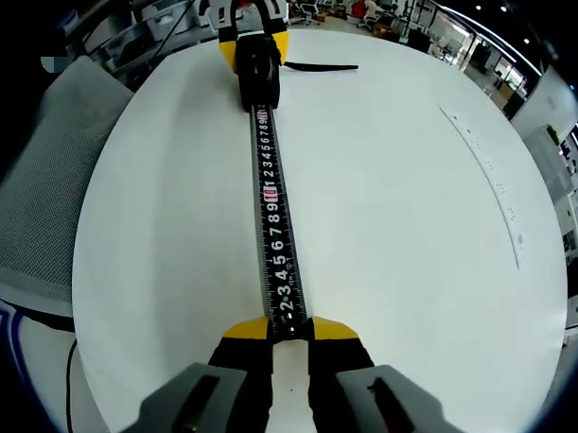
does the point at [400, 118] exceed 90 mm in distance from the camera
Yes
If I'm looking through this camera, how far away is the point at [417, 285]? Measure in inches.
5.1 in
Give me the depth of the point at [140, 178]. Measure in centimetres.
17.1 cm
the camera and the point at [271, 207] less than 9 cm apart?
No
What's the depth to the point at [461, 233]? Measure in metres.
0.146 m
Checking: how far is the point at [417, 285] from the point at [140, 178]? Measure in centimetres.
28.4 cm
